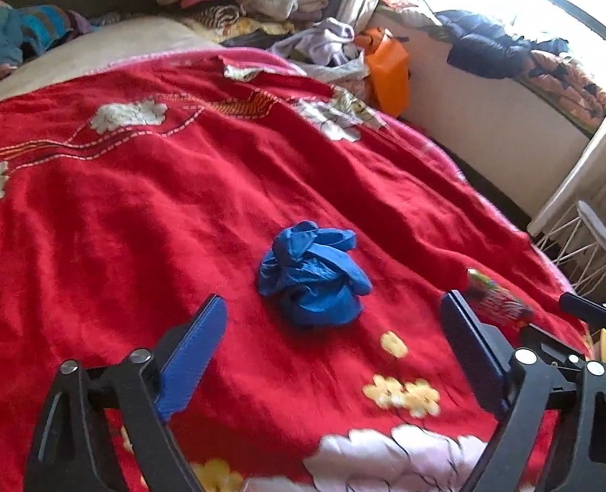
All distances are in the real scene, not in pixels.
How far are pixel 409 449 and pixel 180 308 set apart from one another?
0.140 meters

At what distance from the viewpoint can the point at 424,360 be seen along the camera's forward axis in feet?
0.533

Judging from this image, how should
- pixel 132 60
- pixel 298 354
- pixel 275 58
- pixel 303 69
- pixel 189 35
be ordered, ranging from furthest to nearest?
pixel 303 69 > pixel 189 35 > pixel 275 58 > pixel 132 60 > pixel 298 354

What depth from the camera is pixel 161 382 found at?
68 millimetres

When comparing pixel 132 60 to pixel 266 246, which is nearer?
pixel 266 246

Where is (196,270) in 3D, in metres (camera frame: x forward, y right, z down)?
(0.157, -0.061, 0.015)

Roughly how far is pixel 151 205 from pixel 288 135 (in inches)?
6.43

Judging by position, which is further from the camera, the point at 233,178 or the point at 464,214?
the point at 464,214

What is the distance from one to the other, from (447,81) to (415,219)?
1.407 meters

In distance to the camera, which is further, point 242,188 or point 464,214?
point 464,214

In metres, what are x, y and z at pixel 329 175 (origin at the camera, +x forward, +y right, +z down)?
(0.248, 0.023, -0.063)

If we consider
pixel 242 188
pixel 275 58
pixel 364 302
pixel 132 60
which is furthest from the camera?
pixel 275 58

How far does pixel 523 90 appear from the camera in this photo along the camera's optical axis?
0.880 meters

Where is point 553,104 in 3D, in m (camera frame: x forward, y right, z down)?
(0.791, 1.132, -0.629)

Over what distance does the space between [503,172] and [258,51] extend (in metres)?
1.323

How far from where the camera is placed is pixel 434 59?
3.753 feet

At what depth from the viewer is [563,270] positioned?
0.981 metres

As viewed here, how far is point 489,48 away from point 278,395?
1.501 m

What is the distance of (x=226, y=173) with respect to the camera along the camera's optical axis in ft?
0.746

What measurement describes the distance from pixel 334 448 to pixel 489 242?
24.7 centimetres

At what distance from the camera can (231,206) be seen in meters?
0.202

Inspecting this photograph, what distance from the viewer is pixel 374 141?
31.5cm

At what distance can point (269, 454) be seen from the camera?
0.108 m
